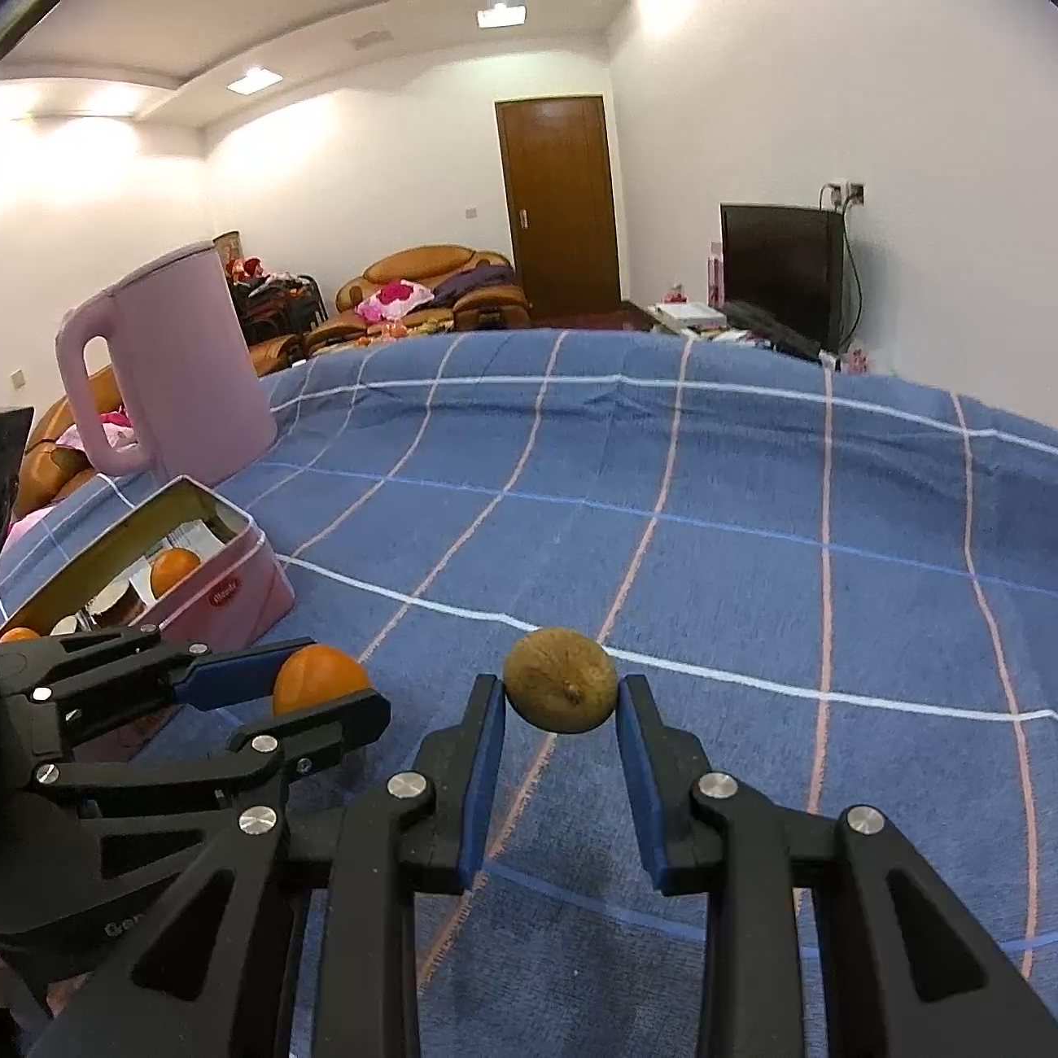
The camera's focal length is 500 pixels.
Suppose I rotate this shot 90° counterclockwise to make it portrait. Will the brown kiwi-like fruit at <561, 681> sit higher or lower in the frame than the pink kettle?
higher
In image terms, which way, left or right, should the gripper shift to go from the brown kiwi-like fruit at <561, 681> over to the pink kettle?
left
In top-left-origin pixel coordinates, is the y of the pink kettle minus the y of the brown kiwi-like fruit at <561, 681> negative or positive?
negative
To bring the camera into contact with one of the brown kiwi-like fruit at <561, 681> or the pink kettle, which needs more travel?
the pink kettle
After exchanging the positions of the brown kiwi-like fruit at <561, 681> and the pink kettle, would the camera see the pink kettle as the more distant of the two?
no
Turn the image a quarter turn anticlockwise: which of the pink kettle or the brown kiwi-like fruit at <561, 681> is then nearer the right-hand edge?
the brown kiwi-like fruit
